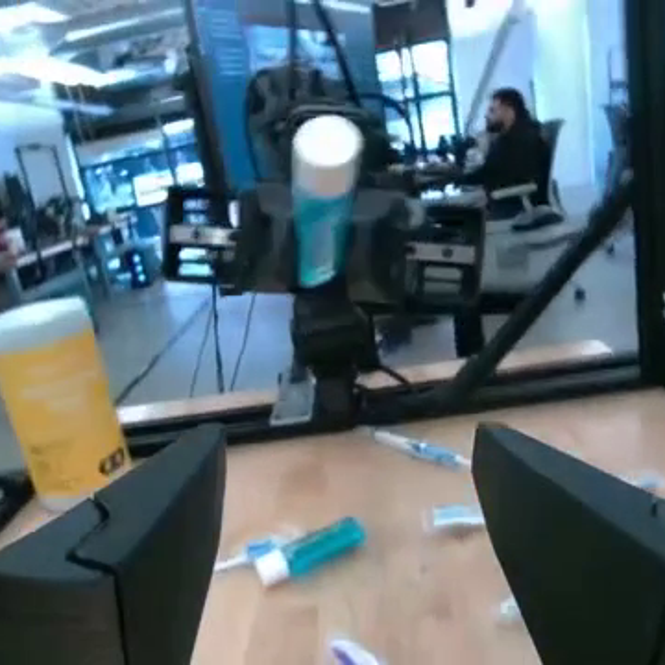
Give me the width of the white cap near (329,139), please. 0.9 in
Find the distance between the small blue bottle near (309,553) and the white cap near (329,139). 14.0 in
farther from camera: the small blue bottle near (309,553) or the white cap near (329,139)? The small blue bottle
